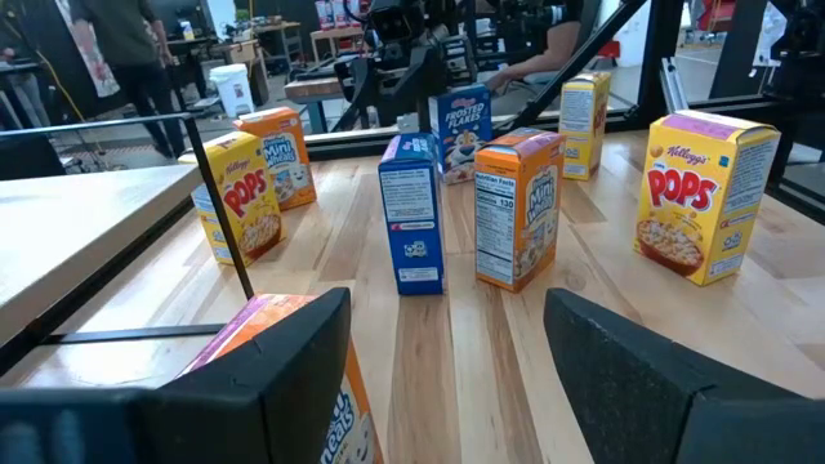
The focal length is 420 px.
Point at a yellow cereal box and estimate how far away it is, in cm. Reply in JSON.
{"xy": [712, 150], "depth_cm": 29.9}
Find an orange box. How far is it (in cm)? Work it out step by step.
Position in the image: (273, 124)
Opposite edges: (265, 111), (289, 207)
Size in the image = √((289 − 265)² + (207 − 111)²) = 99 px
Real size ≈ 12.8 cm
Distance from the camera = focal length × real size ÷ size in the image = 420 × 12.8 ÷ 99 = 54.3 cm
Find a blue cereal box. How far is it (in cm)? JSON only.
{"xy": [459, 108], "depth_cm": 54.2}
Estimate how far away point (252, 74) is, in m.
5.104
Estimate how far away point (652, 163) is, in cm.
35.1
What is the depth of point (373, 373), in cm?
29.9
